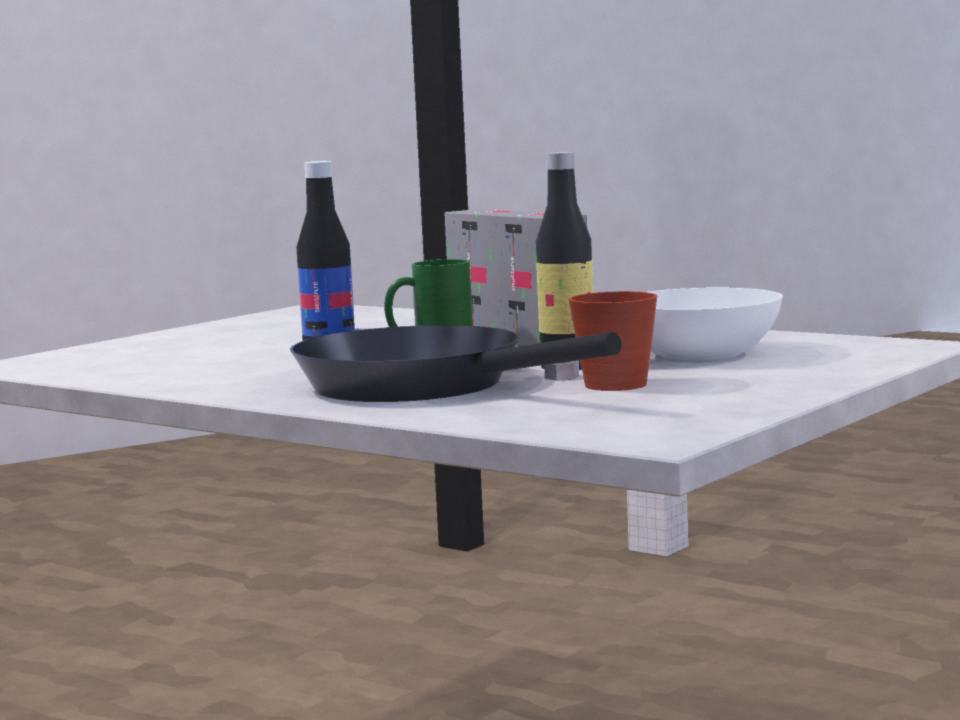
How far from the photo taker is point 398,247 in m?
5.15

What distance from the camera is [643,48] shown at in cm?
550.8

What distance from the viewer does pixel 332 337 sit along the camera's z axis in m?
1.75

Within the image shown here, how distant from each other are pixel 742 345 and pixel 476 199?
3.60 m

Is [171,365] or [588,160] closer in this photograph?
[171,365]

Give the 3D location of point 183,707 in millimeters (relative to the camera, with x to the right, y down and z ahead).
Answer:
(-496, 582, 2685)

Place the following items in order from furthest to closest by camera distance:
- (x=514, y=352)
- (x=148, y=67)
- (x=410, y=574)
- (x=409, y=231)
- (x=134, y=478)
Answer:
(x=409, y=231)
(x=148, y=67)
(x=134, y=478)
(x=410, y=574)
(x=514, y=352)

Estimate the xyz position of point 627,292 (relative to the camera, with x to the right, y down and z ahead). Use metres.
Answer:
(0.151, -0.069, 1.643)

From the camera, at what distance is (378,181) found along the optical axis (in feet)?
16.70

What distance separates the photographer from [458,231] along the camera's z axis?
197.6 cm

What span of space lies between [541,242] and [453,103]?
1728 millimetres

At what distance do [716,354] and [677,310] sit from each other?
74mm

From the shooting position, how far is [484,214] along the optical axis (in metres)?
1.93

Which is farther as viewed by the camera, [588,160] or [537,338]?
[588,160]

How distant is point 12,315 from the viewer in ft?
15.07

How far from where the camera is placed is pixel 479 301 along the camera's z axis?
6.425ft

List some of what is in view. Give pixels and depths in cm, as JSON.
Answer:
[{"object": "bowl", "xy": [711, 325], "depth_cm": 167.9}, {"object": "pan", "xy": [429, 371], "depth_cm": 156.9}]

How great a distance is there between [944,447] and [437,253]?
1.65m
